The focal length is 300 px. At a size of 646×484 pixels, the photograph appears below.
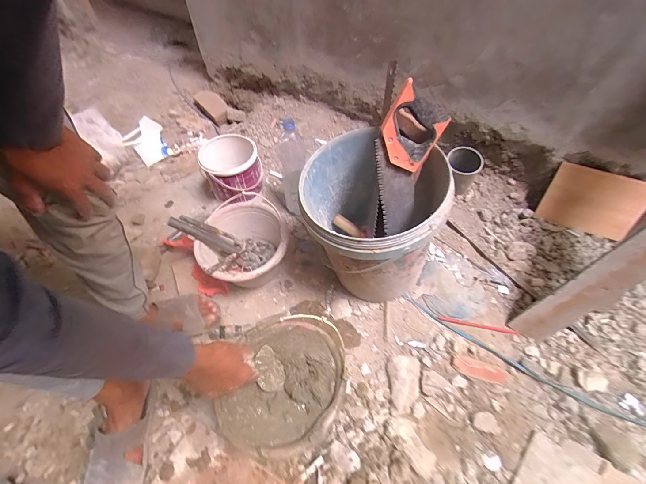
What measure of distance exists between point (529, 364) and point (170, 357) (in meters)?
0.830

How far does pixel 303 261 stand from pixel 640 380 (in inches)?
36.23

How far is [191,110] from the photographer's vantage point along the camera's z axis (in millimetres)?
1564

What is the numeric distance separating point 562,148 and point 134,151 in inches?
63.68

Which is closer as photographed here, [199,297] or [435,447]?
[435,447]

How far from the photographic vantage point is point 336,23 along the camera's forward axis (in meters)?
1.056

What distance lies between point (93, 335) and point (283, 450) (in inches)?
14.94

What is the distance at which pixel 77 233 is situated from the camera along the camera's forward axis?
0.519 meters

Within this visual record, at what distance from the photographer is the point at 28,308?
0.920 ft

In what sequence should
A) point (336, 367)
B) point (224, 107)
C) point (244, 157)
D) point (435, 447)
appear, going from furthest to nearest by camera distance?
point (224, 107) > point (244, 157) > point (435, 447) > point (336, 367)

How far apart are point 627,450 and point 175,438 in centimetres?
98.7

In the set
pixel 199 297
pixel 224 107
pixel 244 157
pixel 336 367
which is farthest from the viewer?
pixel 224 107

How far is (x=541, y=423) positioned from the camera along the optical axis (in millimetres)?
697

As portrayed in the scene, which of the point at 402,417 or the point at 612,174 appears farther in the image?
the point at 612,174

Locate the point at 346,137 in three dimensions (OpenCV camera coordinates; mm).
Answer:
(55, -246, 710)

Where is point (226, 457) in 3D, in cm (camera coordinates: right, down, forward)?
(-20.2, 45.0, 63.0)

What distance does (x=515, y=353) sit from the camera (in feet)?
2.591

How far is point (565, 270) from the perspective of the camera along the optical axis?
0.916 metres

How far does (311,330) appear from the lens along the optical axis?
2.143 ft

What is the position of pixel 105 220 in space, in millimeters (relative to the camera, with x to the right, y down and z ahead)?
(-387, -39, 537)

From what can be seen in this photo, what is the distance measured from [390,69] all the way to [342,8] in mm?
594

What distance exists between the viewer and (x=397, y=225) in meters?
0.725
